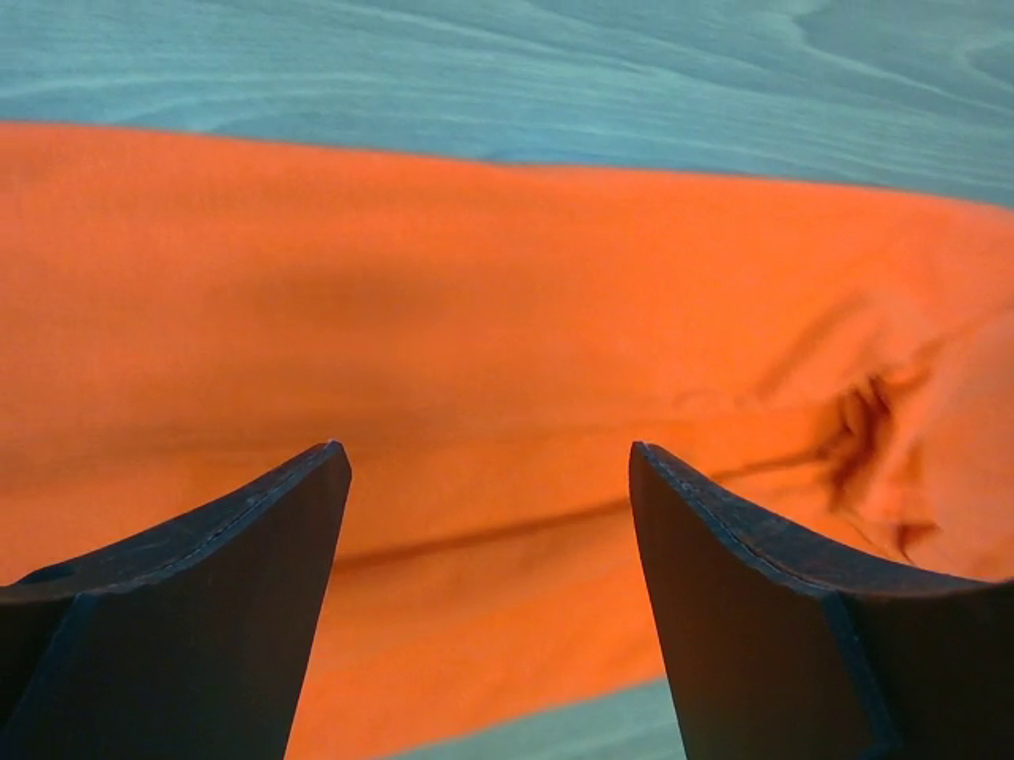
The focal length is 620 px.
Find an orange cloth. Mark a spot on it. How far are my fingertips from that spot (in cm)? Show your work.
Where the fingertips would meet: pixel (487, 456), depth: about 14.9 cm
Orange cloth: pixel (224, 304), depth: about 19.8 cm
Ahead = object depth - fingertip depth = 19.8 - 14.9 = 4.9 cm
Right of the fingertips: about -8.6 cm
Down from the fingertips: about -4.3 cm
Straight-line distance = sqrt(ahead^2 + right^2 + down^2) = sqrt(4.9^2 + (-8.6)^2 + (-4.3)^2) = 10.8 cm
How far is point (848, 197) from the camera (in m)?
0.273
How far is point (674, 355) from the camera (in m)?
0.259
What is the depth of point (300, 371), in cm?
20.8
